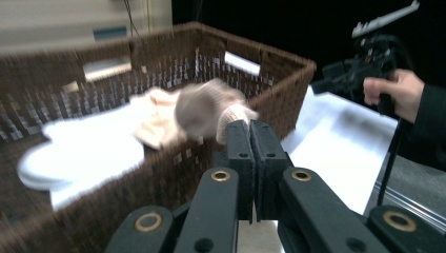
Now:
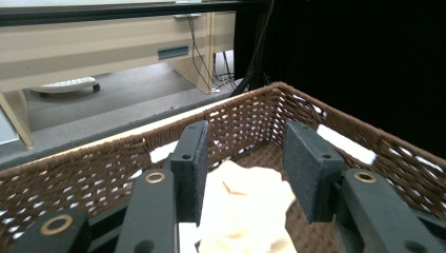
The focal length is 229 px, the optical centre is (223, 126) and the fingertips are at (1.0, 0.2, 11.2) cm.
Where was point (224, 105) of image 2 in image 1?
[146, 38]
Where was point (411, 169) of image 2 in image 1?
[281, 68]
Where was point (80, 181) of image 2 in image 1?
[20, 84]
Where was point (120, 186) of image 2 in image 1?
[57, 93]
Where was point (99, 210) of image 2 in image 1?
[40, 115]
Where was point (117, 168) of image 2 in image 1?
[54, 76]
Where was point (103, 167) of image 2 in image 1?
[41, 74]
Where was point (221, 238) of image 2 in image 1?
[146, 123]
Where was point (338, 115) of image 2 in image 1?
[235, 39]
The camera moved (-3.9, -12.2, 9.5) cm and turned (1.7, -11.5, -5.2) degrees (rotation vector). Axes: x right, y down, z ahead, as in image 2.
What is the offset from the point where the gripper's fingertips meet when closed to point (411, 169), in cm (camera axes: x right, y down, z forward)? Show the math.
Match in image 1: (281, 68)
Lens distortion: small
With the camera's turn undone = (281, 68) rotated by (-1.7, 11.5, 5.2) degrees = (338, 79)
Shift in y = 79 - 169 = -90 px
Pixels from centre = 79 - 126 = -47 px
Depth = (focal length · move down - pixels from centre · move ahead) / shift = (229 · (-12.2) - (-47) · 9.5) / (-90) = (-2793.8 - (-446.5)) / (-90) = -2347.3 / (-90) = 26.1 cm
Right of the camera ≈ 21.8 cm
Down from the camera ≈ 4.9 cm
From the fingertips = (right, down, depth) - fingertips = (21.8, 4.9, 26.1) - (1.0, 0.2, 11.2) = (20.8, 4.7, 14.9) cm
Between the fingers? no
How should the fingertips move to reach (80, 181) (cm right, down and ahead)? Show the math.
Match in image 1: (20, 84)
Lens distortion: small
With the camera's turn undone = (20, 84) rotated by (-1.7, 11.5, 5.2) degrees = (95, 82)
Shift in y = 82 - 181 = -99 px
Pixels from centre = 82 - 126 = -44 px
Depth = (focal length · move down - pixels from centre · move ahead) / shift = (229 · (-12.2) - (-44) · 9.5) / (-99) = (-2793.8 - (-418)) / (-99) = -2375.8 / (-99) = 24.0 cm
Right of the camera ≈ -15.2 cm
Down from the camera ≈ 5.8 cm
From the fingertips = (right, down, depth) - fingertips = (-15.2, 5.8, 24.0) - (1.0, 0.2, 11.2) = (-16.2, 5.6, 12.8) cm
Between the fingers? no
